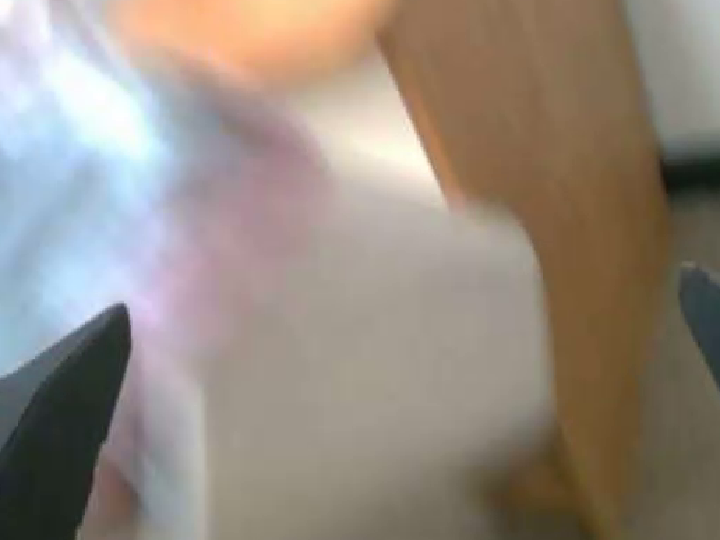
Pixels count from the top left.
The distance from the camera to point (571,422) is 55cm.
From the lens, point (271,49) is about 38cm away.
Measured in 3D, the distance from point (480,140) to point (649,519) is 34cm.
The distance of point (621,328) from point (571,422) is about 14cm.
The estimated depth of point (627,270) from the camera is 67cm.
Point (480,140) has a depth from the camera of 44cm.
